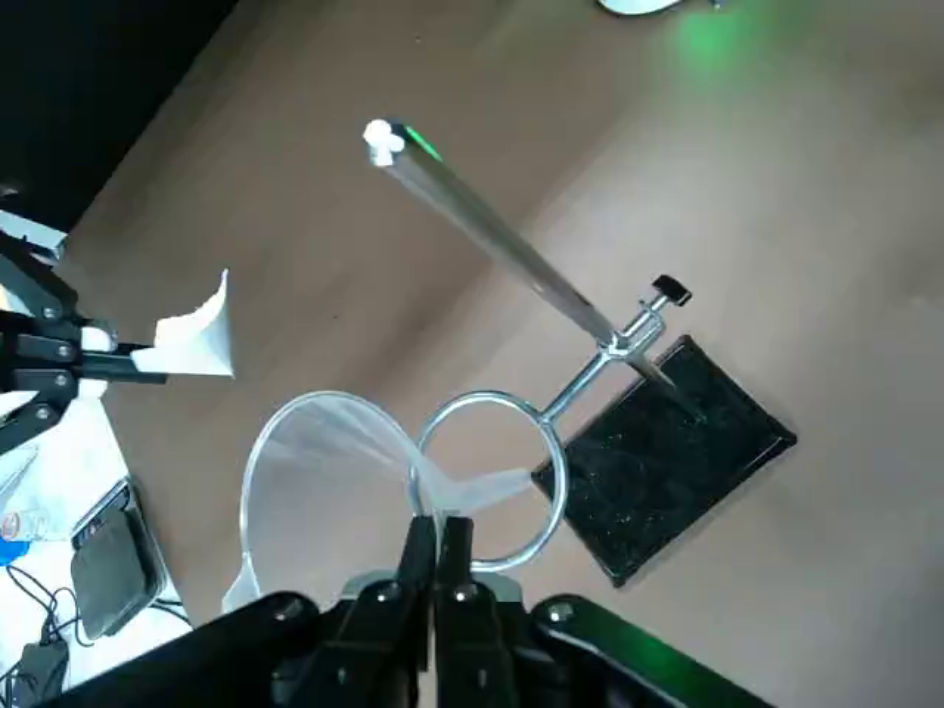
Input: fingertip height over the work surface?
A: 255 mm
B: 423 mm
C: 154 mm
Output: B
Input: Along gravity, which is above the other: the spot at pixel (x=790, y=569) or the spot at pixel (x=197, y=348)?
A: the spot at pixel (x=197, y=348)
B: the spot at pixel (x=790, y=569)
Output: A
